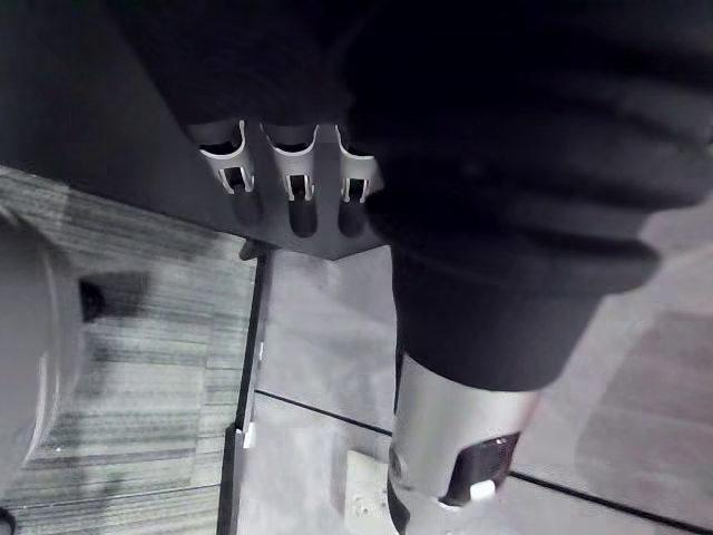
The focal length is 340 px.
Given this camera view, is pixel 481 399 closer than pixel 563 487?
Yes

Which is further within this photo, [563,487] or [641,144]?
[563,487]

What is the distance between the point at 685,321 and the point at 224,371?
698 mm

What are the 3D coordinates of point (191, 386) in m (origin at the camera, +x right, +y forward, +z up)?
(-0.332, 0.640, -0.210)

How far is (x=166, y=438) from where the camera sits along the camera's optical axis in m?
0.61

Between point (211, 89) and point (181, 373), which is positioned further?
point (181, 373)

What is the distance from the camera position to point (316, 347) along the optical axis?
0.56m

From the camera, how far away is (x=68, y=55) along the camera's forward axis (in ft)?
0.53

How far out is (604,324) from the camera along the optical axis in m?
0.26

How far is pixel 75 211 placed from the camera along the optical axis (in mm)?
535

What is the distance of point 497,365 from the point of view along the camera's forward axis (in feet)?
0.20

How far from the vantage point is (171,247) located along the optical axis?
628mm

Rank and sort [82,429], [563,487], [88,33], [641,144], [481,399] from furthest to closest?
[82,429] → [563,487] → [88,33] → [481,399] → [641,144]

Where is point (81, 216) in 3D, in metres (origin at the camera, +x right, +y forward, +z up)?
(-0.459, 0.541, 0.097)

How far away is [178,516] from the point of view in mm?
617

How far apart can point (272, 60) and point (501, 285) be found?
0.05 metres

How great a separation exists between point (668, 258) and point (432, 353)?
26.7 centimetres

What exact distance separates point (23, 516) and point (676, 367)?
2.677 feet

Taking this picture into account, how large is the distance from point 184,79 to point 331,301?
0.50 meters

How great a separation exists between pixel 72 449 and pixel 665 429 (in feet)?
2.45

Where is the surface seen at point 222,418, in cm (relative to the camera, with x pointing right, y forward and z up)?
(-28.7, 67.4, -28.7)

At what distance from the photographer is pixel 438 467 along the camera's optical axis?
74mm

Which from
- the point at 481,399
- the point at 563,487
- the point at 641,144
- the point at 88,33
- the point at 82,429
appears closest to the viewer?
the point at 641,144
